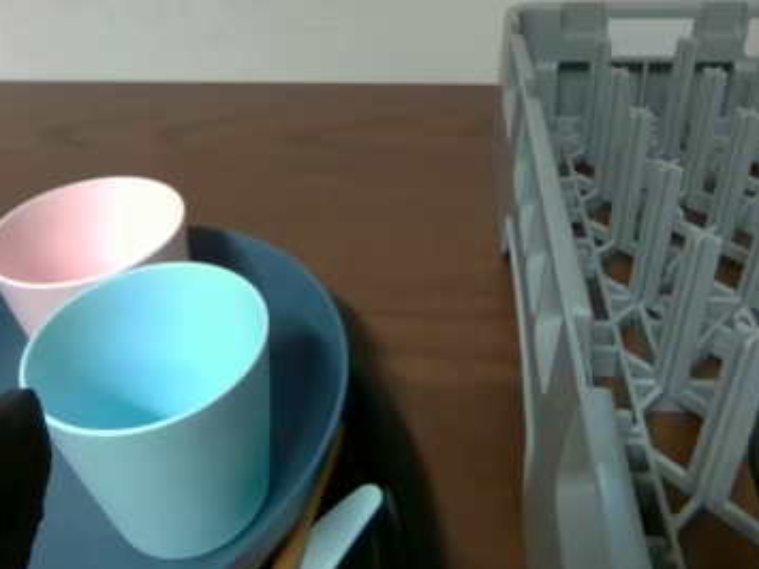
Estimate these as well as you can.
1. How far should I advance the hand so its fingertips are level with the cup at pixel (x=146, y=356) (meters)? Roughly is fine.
0.13m
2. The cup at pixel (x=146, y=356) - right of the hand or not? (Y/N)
N
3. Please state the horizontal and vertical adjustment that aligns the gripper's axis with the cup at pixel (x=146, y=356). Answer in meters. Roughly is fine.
0.09m left, then 0.09m down
